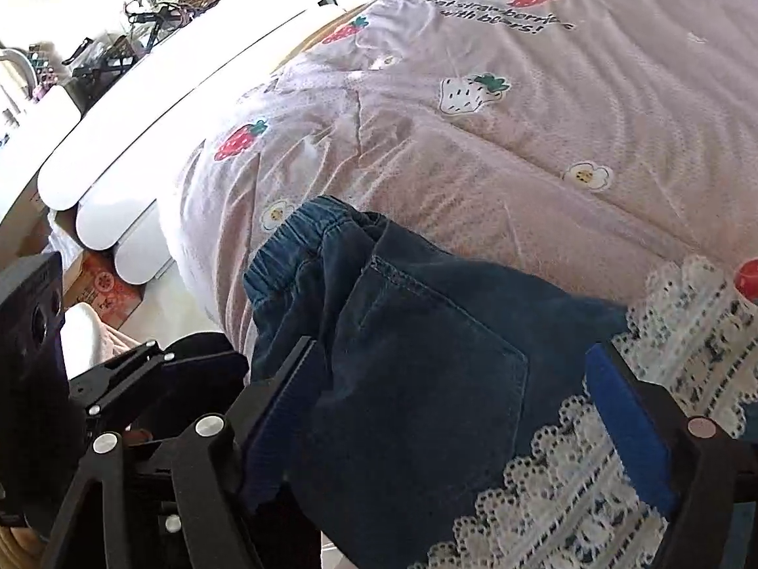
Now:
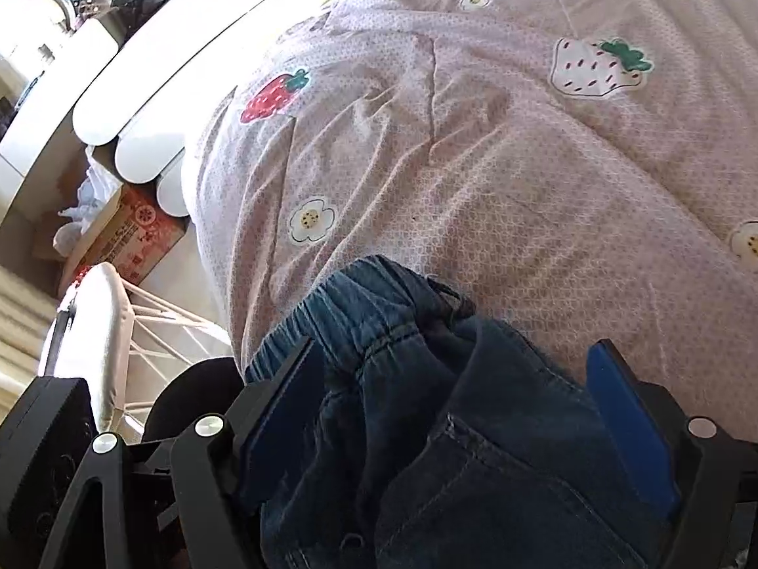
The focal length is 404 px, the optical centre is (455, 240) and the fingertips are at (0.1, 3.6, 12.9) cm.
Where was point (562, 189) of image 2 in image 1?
[446, 167]
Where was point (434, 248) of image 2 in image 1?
[364, 206]
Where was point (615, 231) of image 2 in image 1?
[481, 184]
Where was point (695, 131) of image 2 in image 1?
[538, 120]
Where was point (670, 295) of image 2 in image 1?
[520, 211]
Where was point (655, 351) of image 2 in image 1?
[512, 241]
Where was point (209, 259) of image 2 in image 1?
[195, 259]
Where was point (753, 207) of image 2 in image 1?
[581, 156]
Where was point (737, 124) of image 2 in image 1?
[569, 110]
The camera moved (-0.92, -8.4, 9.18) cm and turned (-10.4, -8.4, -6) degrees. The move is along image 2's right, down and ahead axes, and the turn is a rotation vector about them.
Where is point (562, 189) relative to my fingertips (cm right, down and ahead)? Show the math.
In image 1: (446, 167)
Lens distortion: small
Without the rotation = (446, 167) rotated by (10.4, 8.4, 6) degrees = (519, 89)
Disparity in y = 89 - 189 = -100 px
Pixels from centre = 89 - 240 = -151 px
Depth = (focal length * move down - pixels from centre * move ahead) / disparity = (404 * (-8.4) - (-151) * 9.18) / (-100) = (-3393.6 - (-1386.18)) / (-100) = -2007.42 / (-100) = 20.1 cm
Right of the camera ≈ 5.5 cm
Down from the camera ≈ -2.6 cm
From the fingertips = (right, down, depth) - fingertips = (5.5, -2.6, 20.1) - (0.1, 3.6, 12.9) = (5.4, -6.2, 7.2) cm
Would the fingertips close on that exact spot? no
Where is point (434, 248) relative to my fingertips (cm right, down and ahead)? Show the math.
In image 1: (364, 206)
Lens distortion: small
Without the rotation = (364, 206) rotated by (10.4, 8.4, 6) degrees = (431, 125)
Disparity in y = 125 - 248 = -123 px
Pixels from centre = 125 - 240 = -115 px
Depth = (focal length * move down - pixels from centre * move ahead) / disparity = (404 * (-8.4) - (-115) * 9.18) / (-123) = (-3393.6 - (-1055.7)) / (-123) = -2337.9 / (-123) = 19.0 cm
Right of the camera = (x - centre x) * depth / focal length = (434 - 455) * 19.0 / 404 = -1.0 cm
Down from the camera = (y - centre y) * depth / focal length = (248 - 240) * 19.0 / 404 = 0.4 cm
From the fingertips = (right, down, depth) - fingertips = (-1.0, 0.4, 19.0) - (0.1, 3.6, 12.9) = (-1.1, -3.2, 6.1) cm
Would the fingertips close on that exact spot? no
